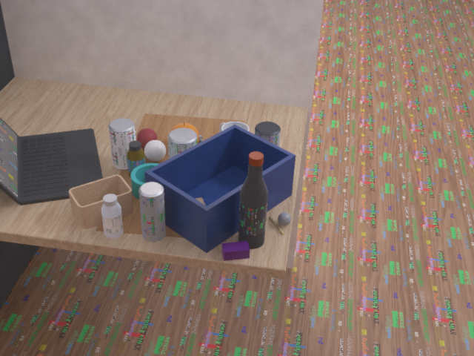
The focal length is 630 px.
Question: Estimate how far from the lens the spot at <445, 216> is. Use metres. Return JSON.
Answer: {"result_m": 2.61}

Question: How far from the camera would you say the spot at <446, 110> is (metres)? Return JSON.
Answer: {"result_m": 3.35}

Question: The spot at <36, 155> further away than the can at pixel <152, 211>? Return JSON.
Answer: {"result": true}

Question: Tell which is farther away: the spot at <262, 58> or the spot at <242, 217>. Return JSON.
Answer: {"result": "spot at <262, 58>"}

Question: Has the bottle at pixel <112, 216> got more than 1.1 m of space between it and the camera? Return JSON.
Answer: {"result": true}

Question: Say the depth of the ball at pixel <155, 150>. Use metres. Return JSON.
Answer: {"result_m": 1.63}

